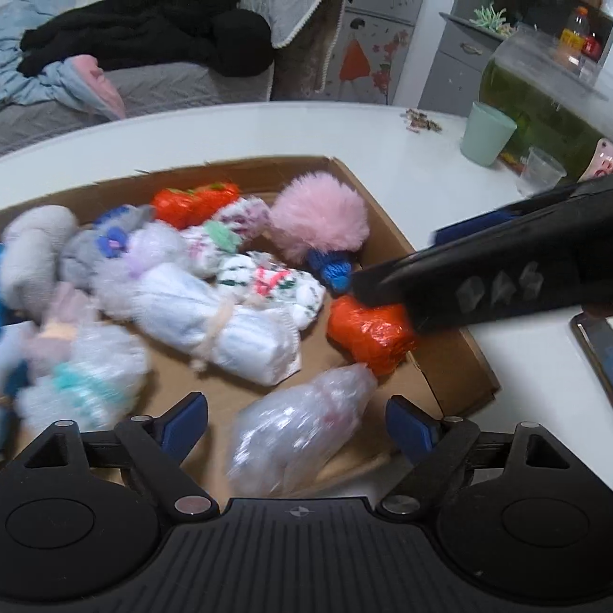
[request] If the goal is to get the cardboard box at pixel (458, 384) nearer the photo's vertical midline, should I tap its right or left side?
[reply] Right
[request] If this image were displayed normally, would the part of the cardboard box at pixel (458, 384) show up on the left or right half?
[reply] Right
